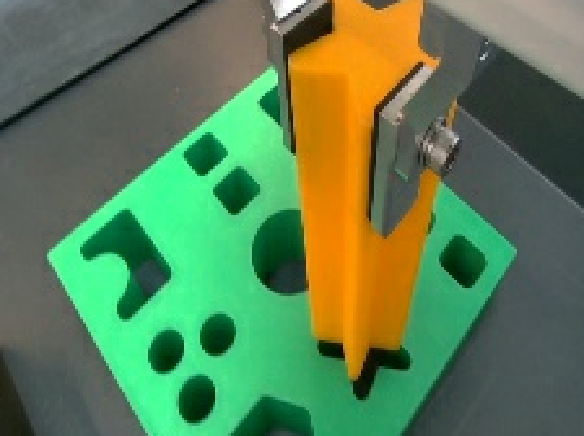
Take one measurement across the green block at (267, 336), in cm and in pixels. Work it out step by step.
Real size ≈ 23.9 cm
Opposite edges: (90, 220), (405, 426)
Size in the image = sqrt((405 - 90)^2 + (426 - 220)^2) = 376 px
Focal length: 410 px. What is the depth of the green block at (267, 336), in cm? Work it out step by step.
Distance = focal length * real size / size in the image = 410 * 23.9 / 376 = 26.1 cm
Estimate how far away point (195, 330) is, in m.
0.253
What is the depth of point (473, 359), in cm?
29.8
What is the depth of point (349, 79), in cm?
12.4
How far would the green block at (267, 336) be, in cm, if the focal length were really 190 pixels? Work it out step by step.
Distance = focal length * real size / size in the image = 190 * 23.9 / 376 = 12.1 cm
